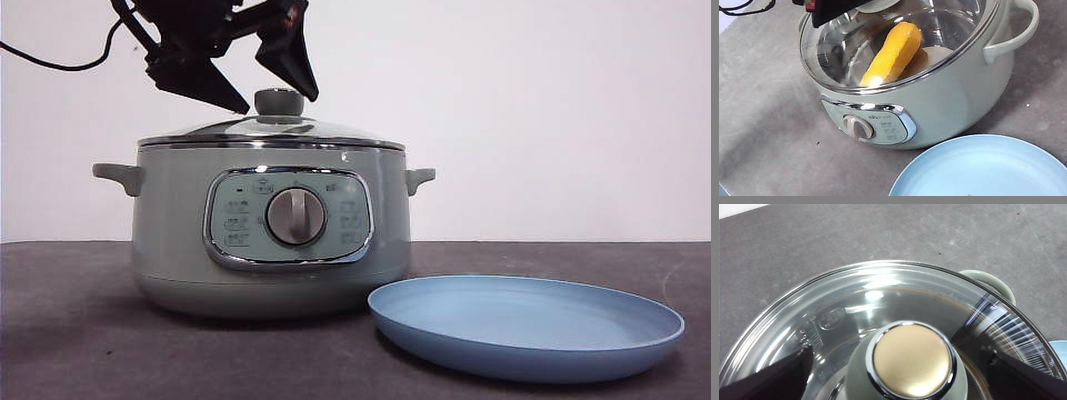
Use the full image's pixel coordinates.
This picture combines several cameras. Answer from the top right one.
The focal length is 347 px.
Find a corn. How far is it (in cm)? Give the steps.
Pixel: (894, 54)
Edges: (881, 51), (906, 66)
Size in pixels = √((906 − 881)² + (66 − 51)²) = 29 px
Actual size ≈ 3.8 cm
Distance = focal length × actual size / size in pixels = 347 × 3.8 / 29 = 45.5 cm
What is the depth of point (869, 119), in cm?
38.2
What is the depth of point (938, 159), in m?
0.417
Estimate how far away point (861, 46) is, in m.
0.496
